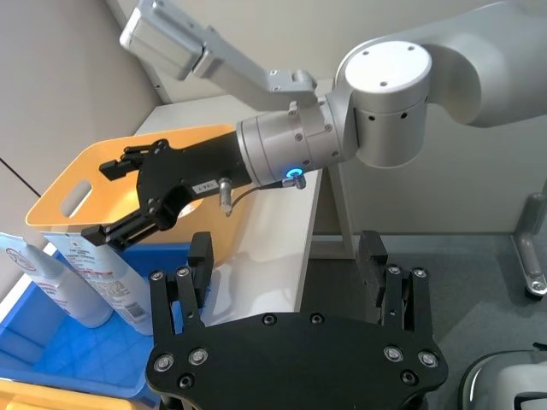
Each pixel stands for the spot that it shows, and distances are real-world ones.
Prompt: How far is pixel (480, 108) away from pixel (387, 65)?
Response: Best guess: 0.087m.

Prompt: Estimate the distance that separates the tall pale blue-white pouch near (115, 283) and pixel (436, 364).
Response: That's roughly 0.333m.

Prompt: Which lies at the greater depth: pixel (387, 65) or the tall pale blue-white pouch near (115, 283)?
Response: The tall pale blue-white pouch near (115, 283) is further away.

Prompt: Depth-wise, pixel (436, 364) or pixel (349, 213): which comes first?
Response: Looks like pixel (436, 364).

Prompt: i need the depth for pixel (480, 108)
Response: Pixel (480, 108) sits about 0.256m away.

